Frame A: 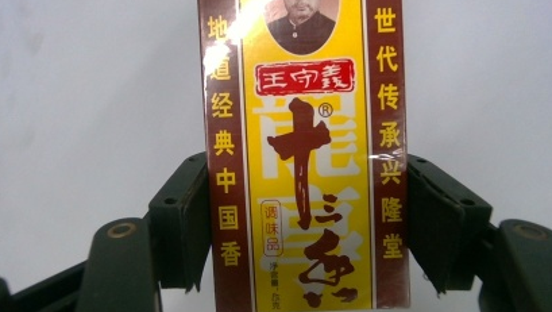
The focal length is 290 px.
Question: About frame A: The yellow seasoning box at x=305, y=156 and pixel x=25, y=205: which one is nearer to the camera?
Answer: The yellow seasoning box at x=305, y=156

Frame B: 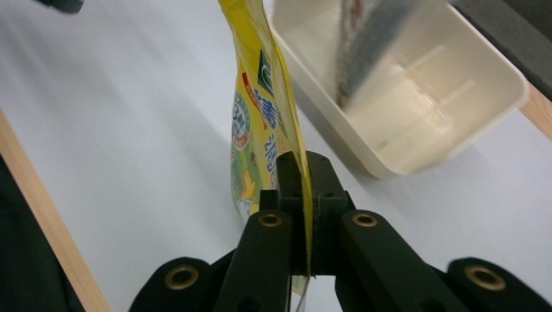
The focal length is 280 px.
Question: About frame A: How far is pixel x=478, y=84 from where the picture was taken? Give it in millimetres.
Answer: Around 134 mm

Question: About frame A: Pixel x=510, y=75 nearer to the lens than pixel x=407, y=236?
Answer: No

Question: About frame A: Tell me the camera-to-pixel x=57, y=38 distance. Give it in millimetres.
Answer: Around 165 mm

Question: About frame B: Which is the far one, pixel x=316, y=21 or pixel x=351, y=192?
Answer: Pixel x=316, y=21

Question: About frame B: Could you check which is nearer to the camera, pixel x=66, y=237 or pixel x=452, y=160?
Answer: Pixel x=66, y=237

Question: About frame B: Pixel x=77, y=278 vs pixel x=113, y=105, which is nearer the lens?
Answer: Pixel x=77, y=278

